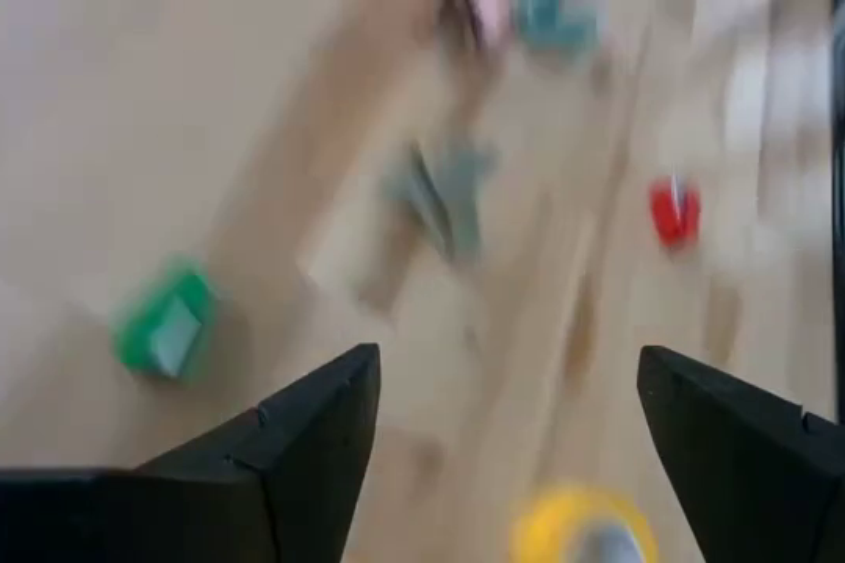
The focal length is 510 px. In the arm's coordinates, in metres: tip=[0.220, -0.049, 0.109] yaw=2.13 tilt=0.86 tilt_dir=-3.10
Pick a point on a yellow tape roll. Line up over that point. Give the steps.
Yellow tape roll: pixel (571, 510)
Where the gripper would land: (345, 425)
Gap right in the picture ≈ 0.112 m
Gap up in the picture ≈ -0.034 m
Picture right, in the arm's axes = (cos(yaw), sin(yaw)) = (cos(2.13), sin(2.13)) = (-0.531, 0.848)
Picture up, in the arm's axes = (-sin(yaw), cos(yaw)) = (-0.848, -0.531)
Move = gap right × picture right + gap up × picture up = 0.112 × (-0.531, 0.848) + (-0.034) × (-0.848, -0.531) = (-0.031, 0.113) m
Goal = tip + move = (0.220, -0.049) + (-0.031, 0.113) = (0.189, 0.064) m
Distance to move = √((-0.031)² + 0.113²) = 0.117 m
Already lined up (within 0.02 m)? 0.117 ≥ 0.02, so no
